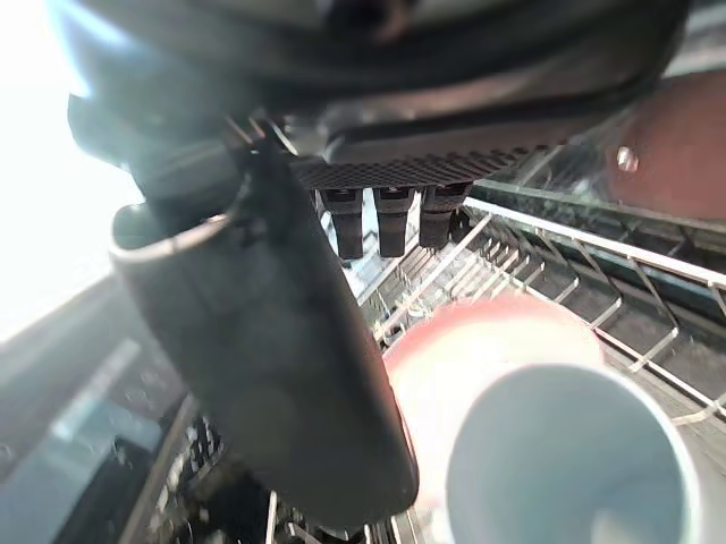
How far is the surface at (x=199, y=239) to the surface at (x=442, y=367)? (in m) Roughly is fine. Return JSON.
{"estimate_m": 0.28}
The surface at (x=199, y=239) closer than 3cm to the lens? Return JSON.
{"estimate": false}
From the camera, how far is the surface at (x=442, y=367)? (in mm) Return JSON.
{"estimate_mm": 300}
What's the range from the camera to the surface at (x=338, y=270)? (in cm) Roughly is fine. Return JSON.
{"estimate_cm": 6}
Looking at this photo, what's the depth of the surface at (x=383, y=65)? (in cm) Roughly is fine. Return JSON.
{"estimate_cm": 4}
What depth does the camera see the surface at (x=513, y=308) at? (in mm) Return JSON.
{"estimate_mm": 264}
